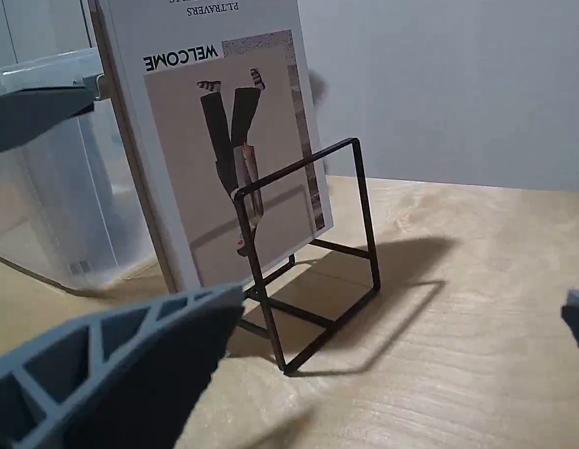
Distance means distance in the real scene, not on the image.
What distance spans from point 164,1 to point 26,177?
24.1 cm

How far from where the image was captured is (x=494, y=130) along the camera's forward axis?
1331 mm

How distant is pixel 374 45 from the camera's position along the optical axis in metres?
1.64

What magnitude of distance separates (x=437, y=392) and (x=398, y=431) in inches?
1.49

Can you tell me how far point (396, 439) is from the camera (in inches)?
11.24

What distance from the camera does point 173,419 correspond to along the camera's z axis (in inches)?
3.89

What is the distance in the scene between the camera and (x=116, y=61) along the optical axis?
309 mm

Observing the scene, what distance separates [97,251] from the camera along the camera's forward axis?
0.52 metres

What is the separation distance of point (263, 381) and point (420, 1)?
145.7 cm

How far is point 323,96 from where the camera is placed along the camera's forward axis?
1.86m

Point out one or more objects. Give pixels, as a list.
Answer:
- black wire rack [360, 213]

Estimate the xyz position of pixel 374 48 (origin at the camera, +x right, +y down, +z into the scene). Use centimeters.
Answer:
(28.0, -62.0, 164.0)

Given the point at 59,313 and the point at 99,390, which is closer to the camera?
the point at 99,390

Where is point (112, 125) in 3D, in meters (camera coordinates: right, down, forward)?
(-0.175, -0.094, 0.492)

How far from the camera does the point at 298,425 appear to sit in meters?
0.32

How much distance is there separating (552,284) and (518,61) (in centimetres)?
105.1

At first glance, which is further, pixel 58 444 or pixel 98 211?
pixel 98 211

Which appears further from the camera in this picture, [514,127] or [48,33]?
[48,33]
